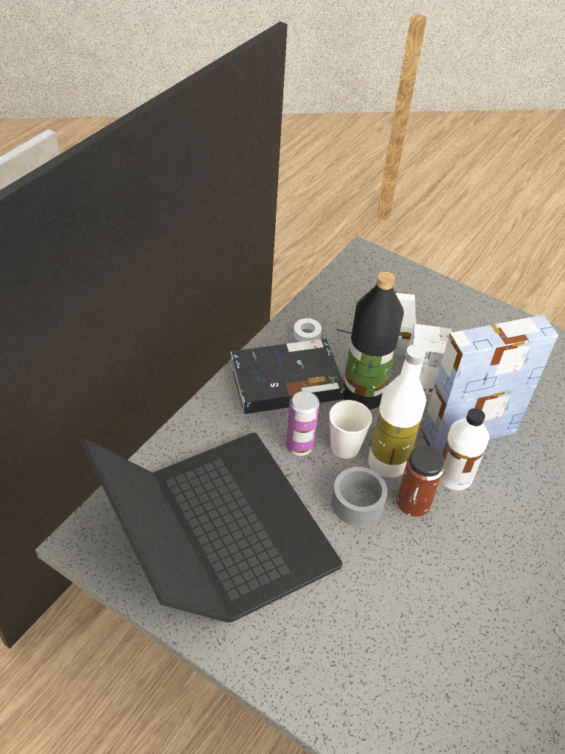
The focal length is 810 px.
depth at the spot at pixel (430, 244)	3.1 metres
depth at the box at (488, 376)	1.4 metres
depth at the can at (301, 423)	1.5 metres
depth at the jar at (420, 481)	1.4 metres
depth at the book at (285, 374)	1.6 metres
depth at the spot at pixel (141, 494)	1.3 metres
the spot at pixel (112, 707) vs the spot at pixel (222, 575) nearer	the spot at pixel (222, 575)
